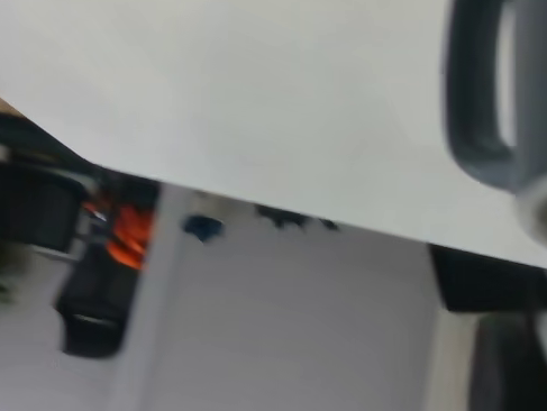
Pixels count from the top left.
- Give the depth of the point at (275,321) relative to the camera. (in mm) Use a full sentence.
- From the lens, the point at (275,321) is about 1557 millimetres away.
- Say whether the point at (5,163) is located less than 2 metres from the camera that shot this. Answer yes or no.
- No.
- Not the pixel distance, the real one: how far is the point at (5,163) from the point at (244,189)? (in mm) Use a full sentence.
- The 3D distance between the point at (5,163) and the point at (244,189) comes to 2870 millimetres.
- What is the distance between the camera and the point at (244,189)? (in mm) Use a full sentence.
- The point at (244,189) has a depth from the camera of 659 millimetres.
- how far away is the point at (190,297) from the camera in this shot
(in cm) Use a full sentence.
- The camera sees the point at (190,297) at a depth of 160.1 centimetres.
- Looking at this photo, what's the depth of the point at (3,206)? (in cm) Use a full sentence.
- In this image, the depth of the point at (3,206) is roughly 321.4 centimetres.
